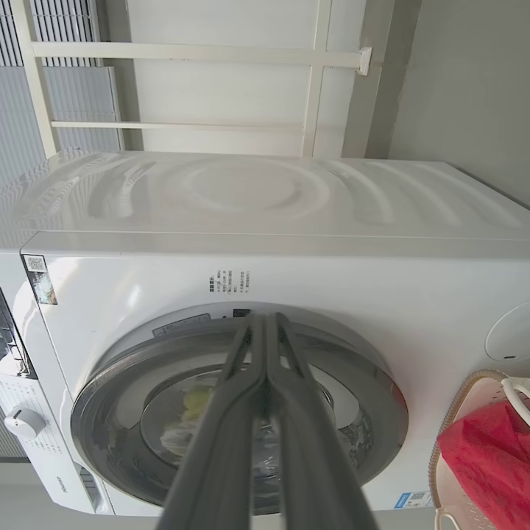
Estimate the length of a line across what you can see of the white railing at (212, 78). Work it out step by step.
True size ≈ 74.7 cm
Opposite edges: (27, 78), (322, 78)
Apparent size = 322 − 27 = 295 px
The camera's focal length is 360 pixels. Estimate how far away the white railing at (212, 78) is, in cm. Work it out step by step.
Depth = focal length × true size ÷ apparent size = 360 × 74.7 ÷ 295 = 91.2 cm
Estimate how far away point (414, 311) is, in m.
0.417
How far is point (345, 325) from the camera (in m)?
0.422
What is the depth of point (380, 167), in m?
0.595
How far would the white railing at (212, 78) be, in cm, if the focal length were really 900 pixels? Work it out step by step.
Depth = focal length × true size ÷ apparent size = 900 × 74.7 ÷ 295 = 227.9 cm
